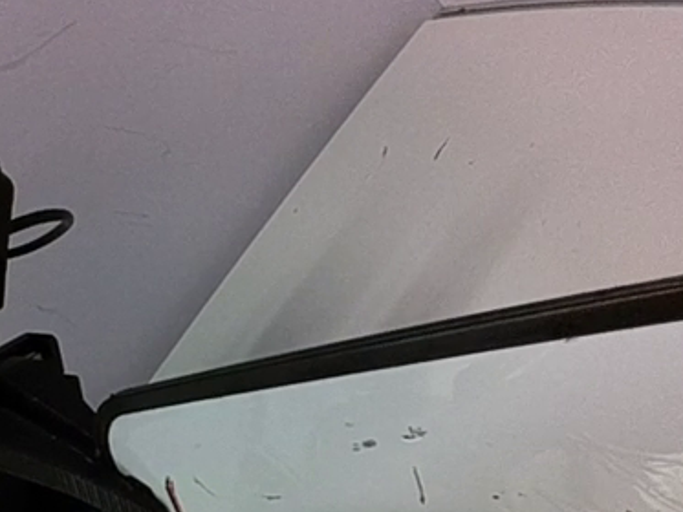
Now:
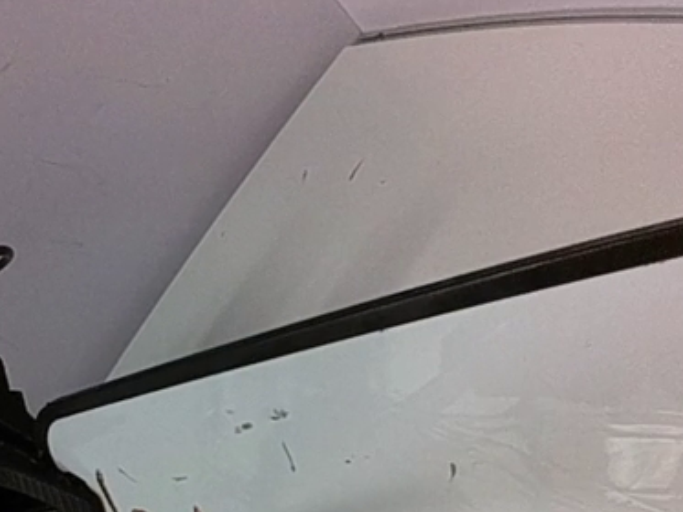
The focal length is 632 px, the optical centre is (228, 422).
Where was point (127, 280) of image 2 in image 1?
[191, 255]
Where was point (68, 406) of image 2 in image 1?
[136, 401]
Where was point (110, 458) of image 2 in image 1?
[183, 465]
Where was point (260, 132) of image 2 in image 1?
[336, 105]
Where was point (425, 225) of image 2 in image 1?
[520, 212]
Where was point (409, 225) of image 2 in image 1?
[502, 211]
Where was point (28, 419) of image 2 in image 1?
[85, 411]
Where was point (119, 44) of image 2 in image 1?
[189, 6]
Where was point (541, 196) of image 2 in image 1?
[647, 188]
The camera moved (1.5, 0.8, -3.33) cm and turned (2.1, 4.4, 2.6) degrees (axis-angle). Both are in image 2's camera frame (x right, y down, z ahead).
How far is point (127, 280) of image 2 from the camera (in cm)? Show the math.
Match in image 1: (191, 255)
Lens distortion: small
With the camera's turn undone = (191, 255) rotated by (-2.1, -4.4, -2.6) degrees = (136, 281)
Shift in x = 136 - 127 = 9 px, too small to triangulate
Estimated depth: about 61.9 cm
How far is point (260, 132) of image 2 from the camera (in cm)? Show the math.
Match in image 1: (336, 105)
Lens distortion: too large to triangulate
Estimated depth: about 64.3 cm
